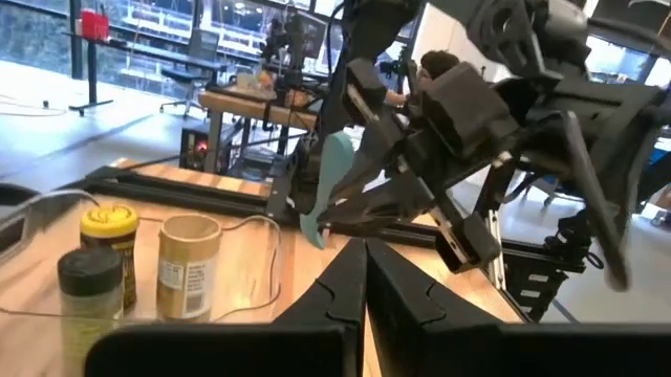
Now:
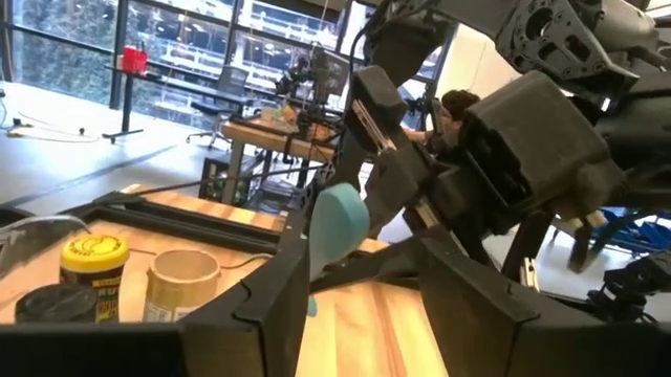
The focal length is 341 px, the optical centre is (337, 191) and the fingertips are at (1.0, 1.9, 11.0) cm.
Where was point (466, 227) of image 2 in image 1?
[429, 173]
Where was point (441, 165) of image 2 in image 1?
[410, 130]
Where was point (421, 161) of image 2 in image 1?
[397, 127]
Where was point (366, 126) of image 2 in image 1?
[356, 104]
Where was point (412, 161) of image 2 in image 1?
[390, 128]
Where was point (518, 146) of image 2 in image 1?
[452, 110]
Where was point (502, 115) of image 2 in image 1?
[443, 92]
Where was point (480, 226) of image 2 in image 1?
[440, 172]
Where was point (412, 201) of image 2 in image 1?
[392, 158]
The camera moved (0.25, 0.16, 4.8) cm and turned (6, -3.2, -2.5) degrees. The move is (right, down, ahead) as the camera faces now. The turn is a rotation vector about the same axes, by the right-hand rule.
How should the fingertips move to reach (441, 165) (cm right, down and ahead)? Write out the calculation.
Match in image 1: (410, 130)
Lens distortion: small, but the point shifts too little to triangulate reliably
Depth ~ 18.1 cm
Right of the camera = (x - centre x) * depth / focal length = (441 - 337) * 18.1 / 341 = 5.5 cm
Down from the camera = (y - centre y) * depth / focal length = (165 - 191) * 18.1 / 341 = -1.4 cm
Offset = (right, down, depth) - fingertips = (5.5, -1.4, 18.1) - (1.0, 1.9, 11.0) = (4.5, -3.3, 7.1) cm
Would closing now pinch that exact spot? no
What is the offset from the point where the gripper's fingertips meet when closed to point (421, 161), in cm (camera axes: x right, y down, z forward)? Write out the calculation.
Match in image 1: (397, 127)
Lens distortion: small
Corrected for the turn = (397, 127) rotated by (-6, 3.2, 2.5) degrees = (418, 166)
Shift in y = 166 - 161 = 5 px, too small to triangulate
Depth ~ 18.6 cm
Right of the camera = (x - centre x) * depth / focal length = (421 - 337) * 18.6 / 341 = 4.6 cm
Down from the camera = (y - centre y) * depth / focal length = (161 - 191) * 18.6 / 341 = -1.6 cm
Offset = (right, down, depth) - fingertips = (4.6, -1.6, 18.6) - (1.0, 1.9, 11.0) = (3.6, -3.5, 7.6) cm
Would closing now pinch that exact spot? no
